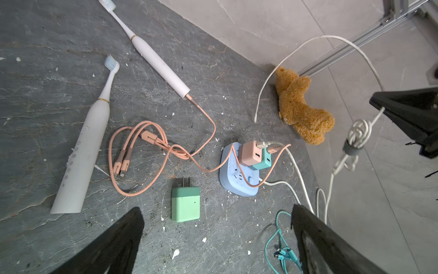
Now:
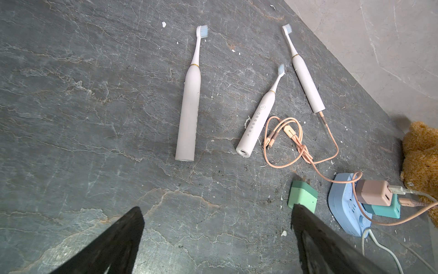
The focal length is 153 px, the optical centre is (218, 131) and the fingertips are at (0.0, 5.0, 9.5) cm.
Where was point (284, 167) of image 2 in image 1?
[153, 182]
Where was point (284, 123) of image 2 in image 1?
[137, 131]
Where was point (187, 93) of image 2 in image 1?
out of view
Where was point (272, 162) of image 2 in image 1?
[134, 187]
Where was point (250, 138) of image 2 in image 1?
[67, 188]
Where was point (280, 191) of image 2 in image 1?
[158, 211]
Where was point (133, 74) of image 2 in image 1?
out of view
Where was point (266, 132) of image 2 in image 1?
[111, 157]
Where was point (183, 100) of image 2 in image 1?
out of view
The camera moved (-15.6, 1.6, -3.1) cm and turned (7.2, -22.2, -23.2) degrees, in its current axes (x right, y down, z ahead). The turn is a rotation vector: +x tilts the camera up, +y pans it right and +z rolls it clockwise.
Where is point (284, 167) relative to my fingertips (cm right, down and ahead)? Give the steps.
In image 1: (153, 182)
Lens distortion: small
Corrected for the turn = (153, 182) rotated by (-7.2, 22.2, 23.2) degrees = (196, 181)
Disparity in x = 196 - 284 = -88 px
Pixels from centre = 196 - 218 = -22 px
Depth = (focal length · move right - pixels from centre · move ahead) / disparity = (153 · (-15.6) - (-22) · (-3.1)) / (-88) = (-2386.8 - 68.2) / (-88) = -2455 / (-88) = 27.9 cm
Right of the camera ≈ 12.1 cm
Down from the camera ≈ 6.1 cm
From the fingertips = (right, down, depth) - fingertips = (12.1, 6.1, 27.9) - (0.0, 5.0, 9.5) = (12.1, 1.1, 18.4) cm
Between the fingers? no
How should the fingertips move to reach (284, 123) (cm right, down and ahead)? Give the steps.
In image 1: (137, 131)
Lens distortion: small
Corrected for the turn = (137, 131) rotated by (-7.2, 22.2, 23.2) degrees = (203, 132)
Disparity in x = 203 - 284 = -81 px
Pixels from centre = 203 - 218 = -15 px
Depth = (focal length · move right - pixels from centre · move ahead) / disparity = (153 · (-15.6) - (-15) · (-3.1)) / (-81) = (-2386.8 - 46.5) / (-81) = -2433.3 / (-81) = 30.0 cm
Right of the camera ≈ 12.9 cm
Down from the camera ≈ -1.4 cm
From the fingertips = (right, down, depth) - fingertips = (12.9, -1.4, 30.0) - (0.0, 5.0, 9.5) = (12.9, -6.4, 20.5) cm
Between the fingers? no
